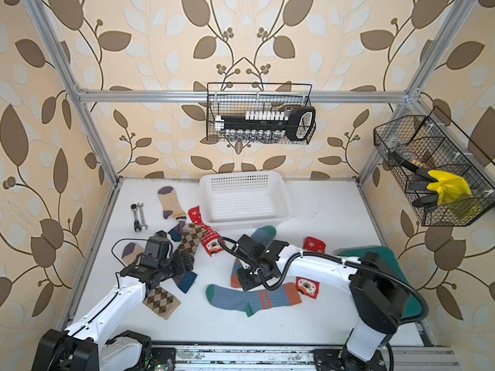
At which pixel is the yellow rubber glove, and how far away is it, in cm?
(451, 187), 69.8 cm
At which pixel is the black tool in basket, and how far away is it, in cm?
(429, 202), 65.2 cm
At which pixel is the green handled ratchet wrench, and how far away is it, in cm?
(137, 226), 104.9 cm
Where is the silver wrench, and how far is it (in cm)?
(140, 205), 113.0 cm
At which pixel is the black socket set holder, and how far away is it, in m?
(298, 123), 0.853 m
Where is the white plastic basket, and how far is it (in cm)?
(228, 201), 115.2 cm
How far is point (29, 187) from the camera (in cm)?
73.4
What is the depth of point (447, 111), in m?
0.79
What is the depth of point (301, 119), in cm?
84.3
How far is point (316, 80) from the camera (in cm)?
91.2
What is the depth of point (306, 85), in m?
0.90
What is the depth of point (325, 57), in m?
0.85
